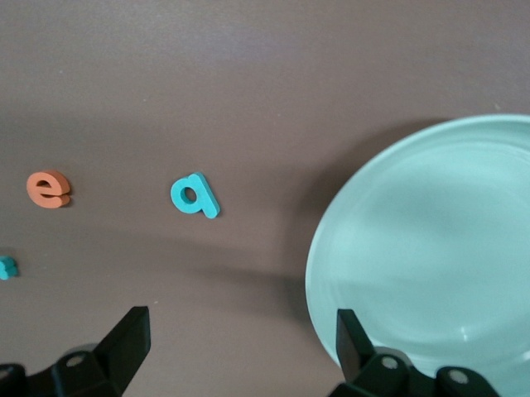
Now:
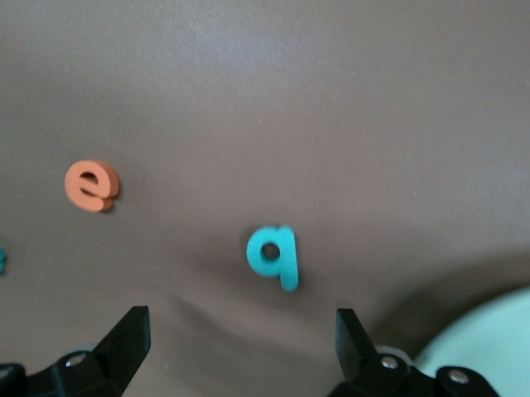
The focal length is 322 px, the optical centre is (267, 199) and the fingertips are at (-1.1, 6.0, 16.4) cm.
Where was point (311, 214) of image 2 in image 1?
[209, 157]
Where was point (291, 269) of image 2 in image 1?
[208, 203]
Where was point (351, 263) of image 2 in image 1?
[251, 183]
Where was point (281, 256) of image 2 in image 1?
[197, 196]
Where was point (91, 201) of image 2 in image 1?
[52, 200]
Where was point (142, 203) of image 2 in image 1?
[89, 190]
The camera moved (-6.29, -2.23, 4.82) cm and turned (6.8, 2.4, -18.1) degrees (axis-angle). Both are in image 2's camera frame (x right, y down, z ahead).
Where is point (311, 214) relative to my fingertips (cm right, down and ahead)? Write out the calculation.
Same point in image 1: (209, 157)
Lens distortion: small
Without the rotation = (209, 157) rotated by (-6.8, -2.4, 18.1) degrees = (206, 177)
Disparity in x = 206 - 311 = -105 px
Pixels from centre = 206 - 267 = -61 px
Depth = (focal length · move right - pixels from centre · move ahead) / disparity = (322 · (-6.29) - (-61) · 4.82) / (-105) = (-2025.38 - (-294.02)) / (-105) = -1731.36 / (-105) = 16.5 cm
Right of the camera = (x - centre x) · depth / focal length = (311 - 267) · 16.5 / 322 = 2.3 cm
Down from the camera = (y - centre y) · depth / focal length = (214 - 199) · 16.5 / 322 = 0.8 cm
Offset = (right, down, depth) - fingertips = (2.3, 0.8, 16.5) - (-1.1, 6.0, 16.4) = (3.4, -5.2, 0.1) cm
Between the fingers? no
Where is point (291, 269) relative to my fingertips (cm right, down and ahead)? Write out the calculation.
Same point in image 1: (208, 203)
Lens distortion: small
Without the rotation = (208, 203) rotated by (-6.8, -2.4, 18.1) degrees = (189, 220)
Disparity in x = 189 - 291 = -102 px
Pixels from centre = 189 - 267 = -78 px
Depth = (focal length · move right - pixels from centre · move ahead) / disparity = (322 · (-6.29) - (-78) · 4.82) / (-102) = (-2025.38 - (-375.96)) / (-102) = -1649.42 / (-102) = 16.2 cm
Right of the camera = (x - centre x) · depth / focal length = (291 - 267) · 16.2 / 322 = 1.2 cm
Down from the camera = (y - centre y) · depth / focal length = (269 - 199) · 16.2 / 322 = 3.5 cm
Offset = (right, down, depth) - fingertips = (1.2, 3.5, 16.2) - (-1.1, 6.0, 16.4) = (2.3, -2.5, -0.2) cm
Between the fingers? no
